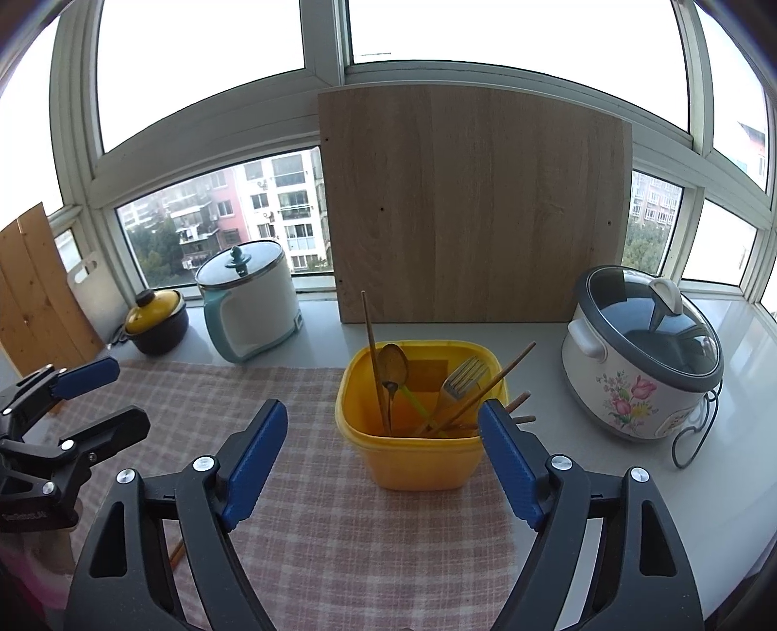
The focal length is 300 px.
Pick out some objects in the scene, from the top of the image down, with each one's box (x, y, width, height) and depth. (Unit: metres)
- wooden cutting board: [319, 84, 313, 238], 0.431 m
- white slow cooker: [196, 239, 106, 124], 0.443 m
- yellow plastic container: [336, 340, 172, 151], 0.235 m
- metal spoon: [377, 343, 32, 91], 0.291 m
- metal fork: [413, 356, 75, 80], 0.277 m
- checkered tablecloth: [51, 362, 465, 269], 0.250 m

